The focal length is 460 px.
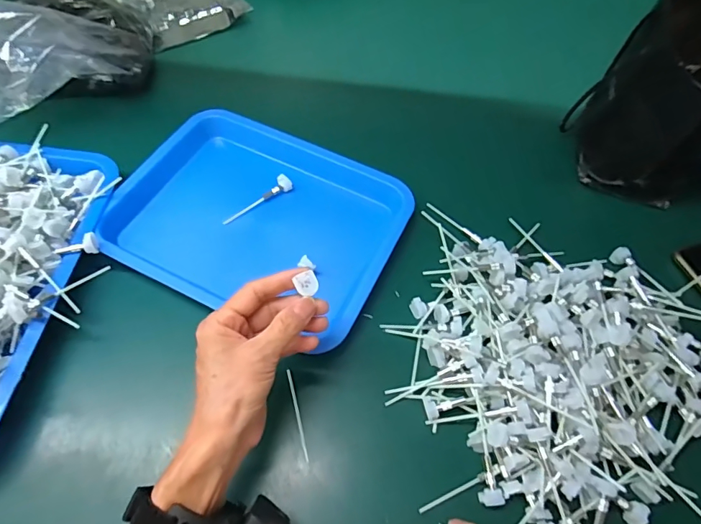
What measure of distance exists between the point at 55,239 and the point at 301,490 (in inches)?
12.74

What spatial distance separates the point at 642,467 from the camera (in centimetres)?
36.7

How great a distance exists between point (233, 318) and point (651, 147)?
18.38 inches

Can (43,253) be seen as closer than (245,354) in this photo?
No

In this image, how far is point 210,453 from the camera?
27.9 cm

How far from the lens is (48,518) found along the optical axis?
0.375m

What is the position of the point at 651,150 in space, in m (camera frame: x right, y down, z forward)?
(0.320, -0.119, 0.493)

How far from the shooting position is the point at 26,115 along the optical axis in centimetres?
52.3

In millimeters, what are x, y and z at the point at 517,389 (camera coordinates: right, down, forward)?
(138, 106, 380)

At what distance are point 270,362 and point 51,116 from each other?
0.465 meters

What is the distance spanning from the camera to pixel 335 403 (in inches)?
15.79

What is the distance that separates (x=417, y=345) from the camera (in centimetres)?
43.1

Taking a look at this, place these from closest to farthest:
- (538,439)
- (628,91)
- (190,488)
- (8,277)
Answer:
(190,488) < (538,439) < (8,277) < (628,91)

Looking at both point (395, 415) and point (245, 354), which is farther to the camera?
point (395, 415)

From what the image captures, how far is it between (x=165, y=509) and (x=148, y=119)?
1.747ft

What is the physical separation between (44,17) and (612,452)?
687 millimetres

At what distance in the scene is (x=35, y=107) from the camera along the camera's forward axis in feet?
1.736

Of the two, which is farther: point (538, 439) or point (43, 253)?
point (43, 253)

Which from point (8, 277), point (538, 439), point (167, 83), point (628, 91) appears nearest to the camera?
point (538, 439)

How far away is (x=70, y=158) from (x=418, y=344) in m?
0.419

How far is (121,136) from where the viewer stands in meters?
0.619

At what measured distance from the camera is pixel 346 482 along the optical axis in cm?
37.0

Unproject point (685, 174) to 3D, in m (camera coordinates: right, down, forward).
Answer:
(0.377, -0.098, 0.521)
